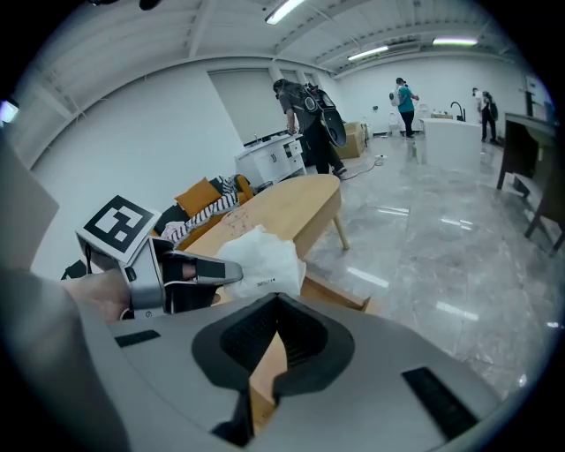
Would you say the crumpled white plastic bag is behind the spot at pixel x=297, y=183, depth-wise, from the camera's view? No
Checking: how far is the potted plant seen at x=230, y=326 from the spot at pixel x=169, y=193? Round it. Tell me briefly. I don't see a potted plant.
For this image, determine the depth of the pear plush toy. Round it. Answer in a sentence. I don't see the pear plush toy anywhere in the frame.
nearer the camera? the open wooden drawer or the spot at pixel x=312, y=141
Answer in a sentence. The open wooden drawer and the spot at pixel x=312, y=141 differ in depth, and the closer of them is the open wooden drawer.
